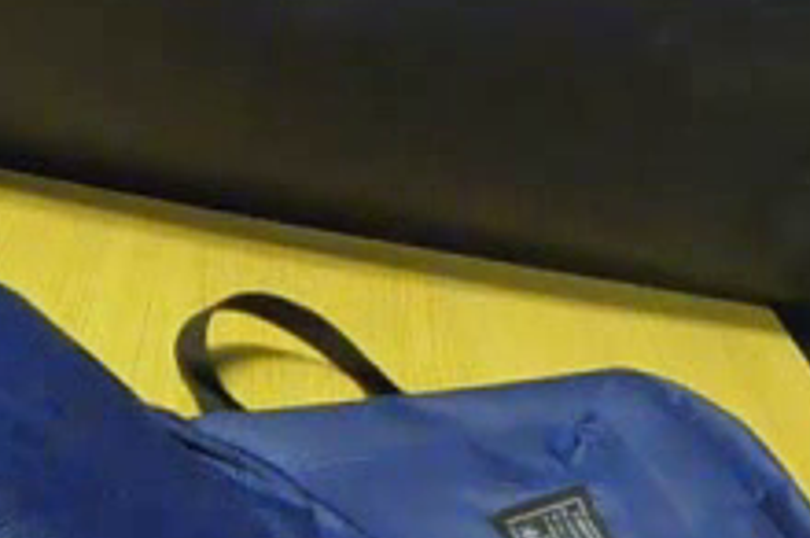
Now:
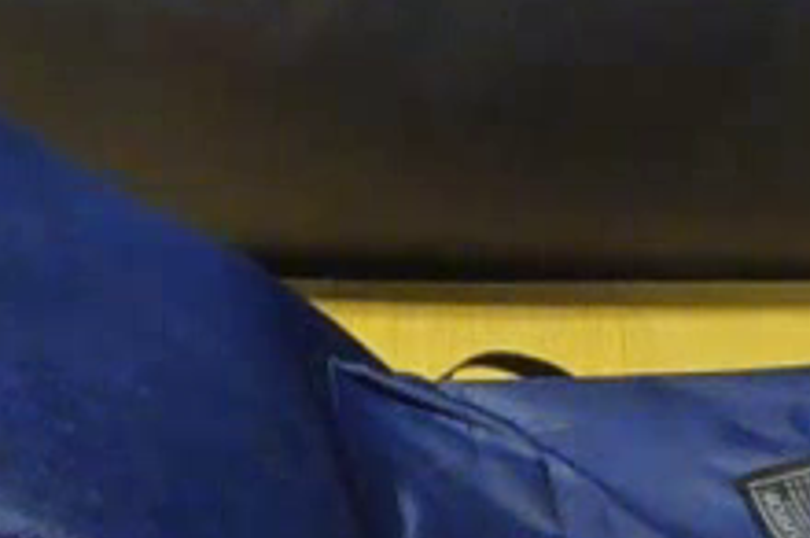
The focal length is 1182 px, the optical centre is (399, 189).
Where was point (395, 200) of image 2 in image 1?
[226, 131]
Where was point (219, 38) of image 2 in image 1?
out of view
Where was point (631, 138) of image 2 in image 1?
[474, 110]
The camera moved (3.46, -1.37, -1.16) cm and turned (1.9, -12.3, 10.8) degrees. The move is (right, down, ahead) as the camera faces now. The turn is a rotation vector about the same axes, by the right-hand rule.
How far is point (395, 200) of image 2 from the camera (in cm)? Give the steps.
Same point in image 1: (226, 131)
Lens distortion: too large to triangulate
Depth: about 54.0 cm
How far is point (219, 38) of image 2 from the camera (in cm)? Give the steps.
Same point in image 1: out of view, so can't triangulate
Depth: about 50.1 cm
